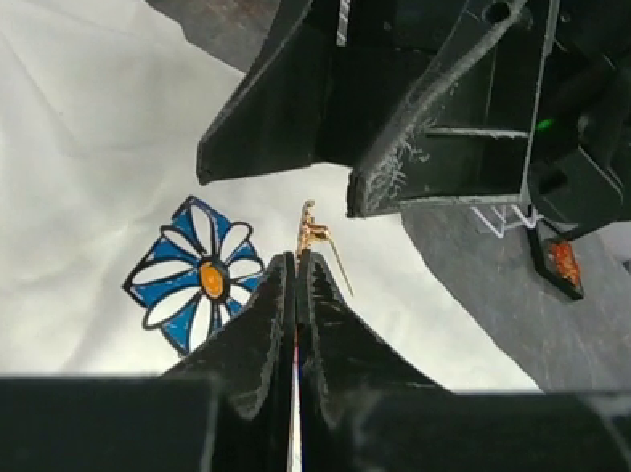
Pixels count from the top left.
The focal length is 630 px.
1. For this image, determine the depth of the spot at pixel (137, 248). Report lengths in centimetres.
27.9
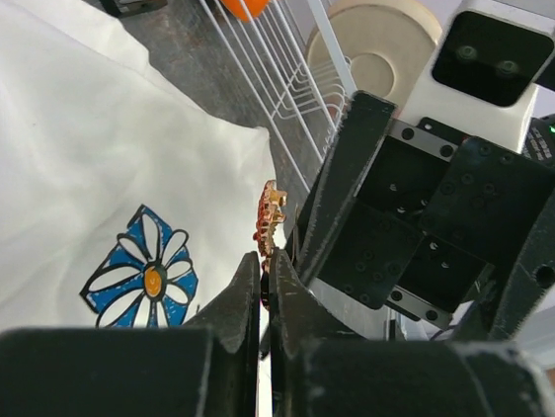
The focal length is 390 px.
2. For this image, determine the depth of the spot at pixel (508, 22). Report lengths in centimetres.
15.4
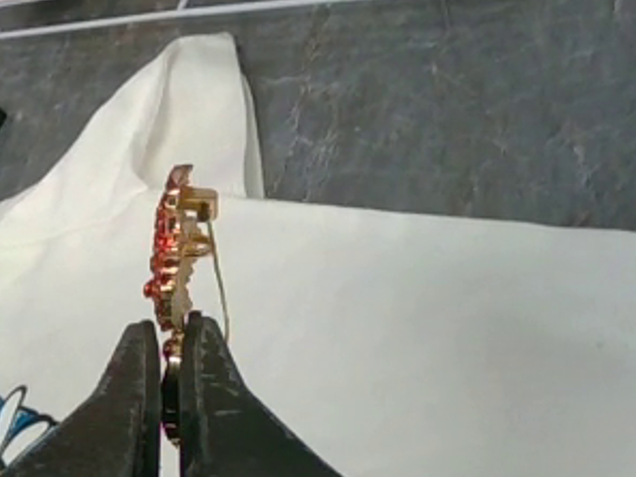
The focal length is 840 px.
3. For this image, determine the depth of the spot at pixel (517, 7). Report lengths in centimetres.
33.6
